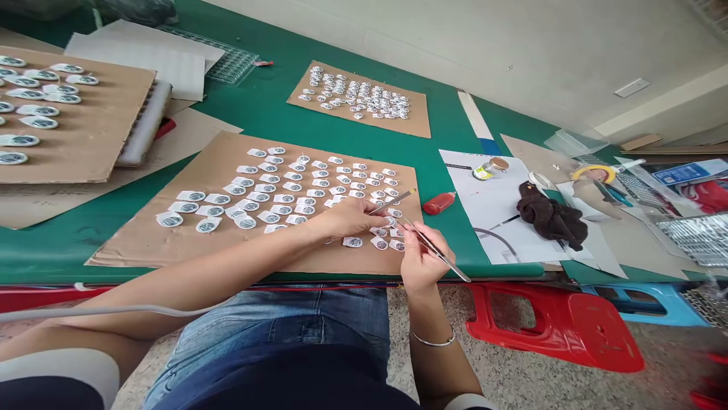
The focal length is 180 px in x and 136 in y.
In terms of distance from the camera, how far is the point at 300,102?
46.1 cm

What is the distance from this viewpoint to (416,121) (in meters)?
0.568

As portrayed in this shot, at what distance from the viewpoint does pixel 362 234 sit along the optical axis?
29.6 cm

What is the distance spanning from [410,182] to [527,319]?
1.675 meters

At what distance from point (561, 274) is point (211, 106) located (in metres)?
0.953

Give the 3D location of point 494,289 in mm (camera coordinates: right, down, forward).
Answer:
(661, 620, 954)

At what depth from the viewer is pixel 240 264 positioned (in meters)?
0.179

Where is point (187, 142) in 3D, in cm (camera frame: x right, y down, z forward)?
(-32.1, -13.8, 30.8)

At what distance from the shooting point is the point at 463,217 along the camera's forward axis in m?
0.400

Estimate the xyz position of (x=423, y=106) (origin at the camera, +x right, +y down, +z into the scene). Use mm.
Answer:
(183, -449, 626)

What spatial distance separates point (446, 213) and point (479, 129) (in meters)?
0.526

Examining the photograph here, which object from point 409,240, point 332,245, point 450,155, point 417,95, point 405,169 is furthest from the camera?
point 417,95

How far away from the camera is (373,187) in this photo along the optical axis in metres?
0.368

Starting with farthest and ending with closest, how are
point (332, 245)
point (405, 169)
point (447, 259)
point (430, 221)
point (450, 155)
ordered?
1. point (450, 155)
2. point (405, 169)
3. point (430, 221)
4. point (332, 245)
5. point (447, 259)

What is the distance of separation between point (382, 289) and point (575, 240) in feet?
1.572

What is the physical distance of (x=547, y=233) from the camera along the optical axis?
1.401ft

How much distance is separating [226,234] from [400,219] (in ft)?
0.898

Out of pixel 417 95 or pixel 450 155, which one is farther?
pixel 417 95

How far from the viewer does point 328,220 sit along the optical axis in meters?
0.208

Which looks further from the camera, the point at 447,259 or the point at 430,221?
the point at 430,221

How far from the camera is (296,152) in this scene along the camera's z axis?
1.185 feet

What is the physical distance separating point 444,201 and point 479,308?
3.554ft

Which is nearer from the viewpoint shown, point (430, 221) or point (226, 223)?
point (226, 223)
